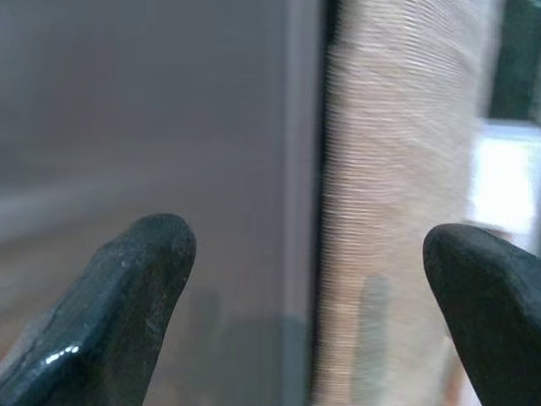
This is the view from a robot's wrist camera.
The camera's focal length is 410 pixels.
Prompt: Give the depth of the point at [283, 5] relative to the camera. [millimeters] No need to be exact.
Response: 126

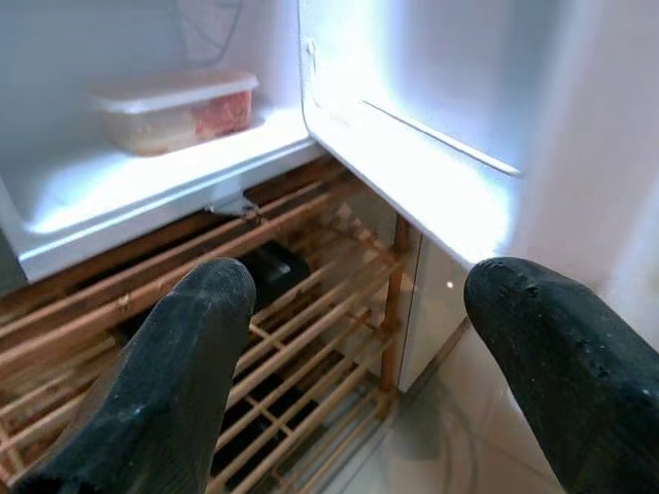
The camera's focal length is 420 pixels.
Prompt: Give the depth of the point at [583, 327] relative to the camera. [millimeters] No need to be exact.
Response: 65

